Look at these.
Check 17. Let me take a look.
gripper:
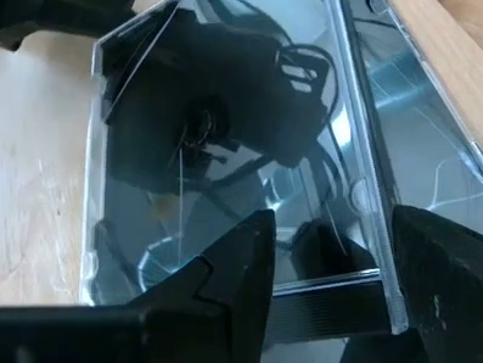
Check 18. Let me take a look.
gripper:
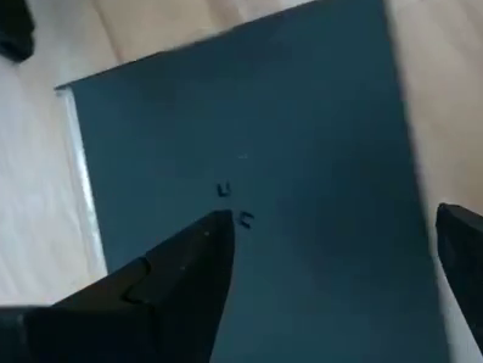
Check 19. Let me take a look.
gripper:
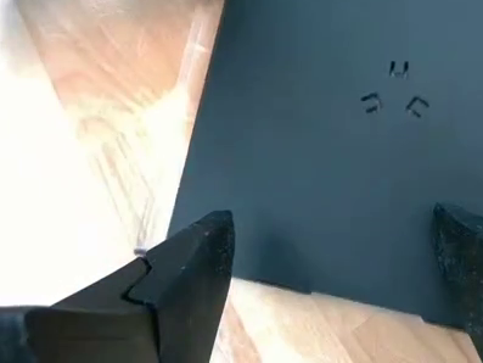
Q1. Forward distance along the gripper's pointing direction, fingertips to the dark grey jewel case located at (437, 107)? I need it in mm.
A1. 22

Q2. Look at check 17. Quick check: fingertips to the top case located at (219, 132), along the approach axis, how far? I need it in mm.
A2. 65

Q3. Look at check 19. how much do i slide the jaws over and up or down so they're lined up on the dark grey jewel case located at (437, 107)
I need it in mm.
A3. right: 34, up: 26

